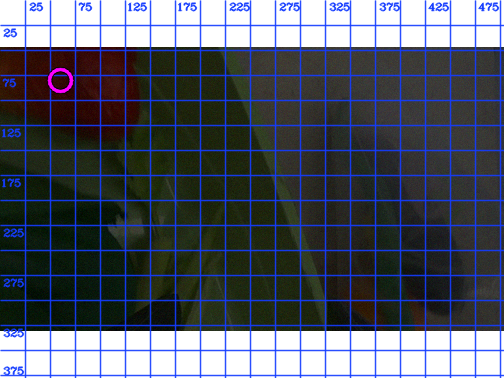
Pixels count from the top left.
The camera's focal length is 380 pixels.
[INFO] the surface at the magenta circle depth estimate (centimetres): 17
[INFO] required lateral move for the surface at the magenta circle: left
